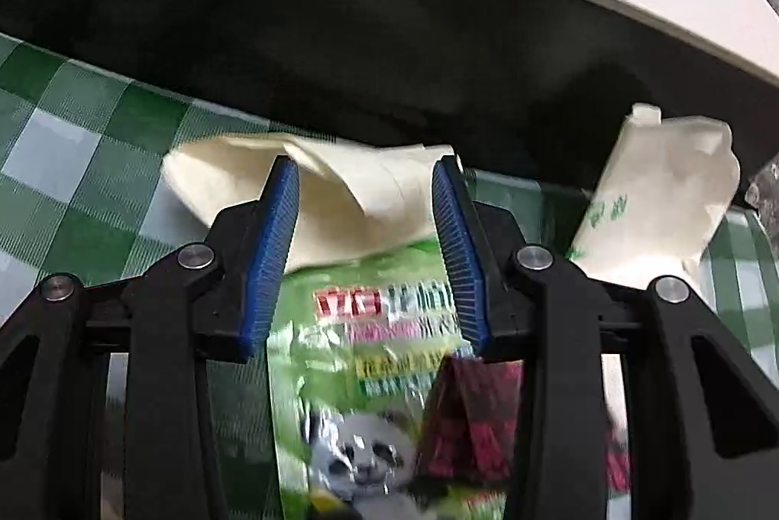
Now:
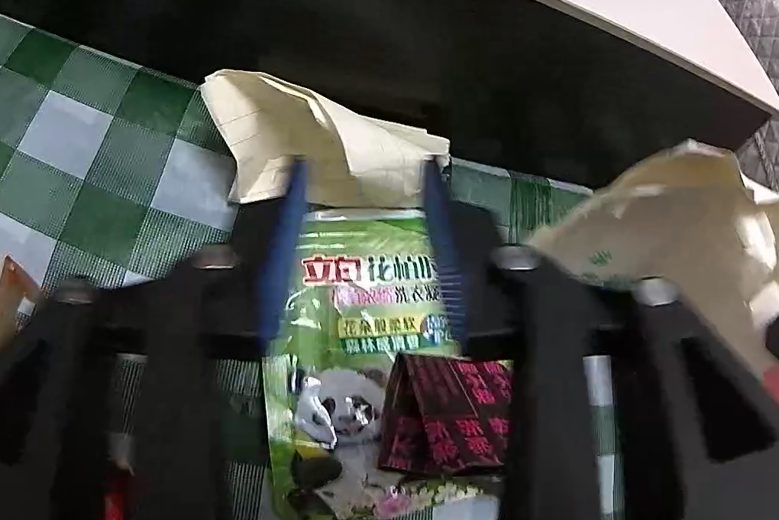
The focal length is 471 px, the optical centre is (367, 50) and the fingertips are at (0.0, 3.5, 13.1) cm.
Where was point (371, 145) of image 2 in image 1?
[380, 176]
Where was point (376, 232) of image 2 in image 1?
[396, 258]
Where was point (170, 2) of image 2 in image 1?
[160, 8]
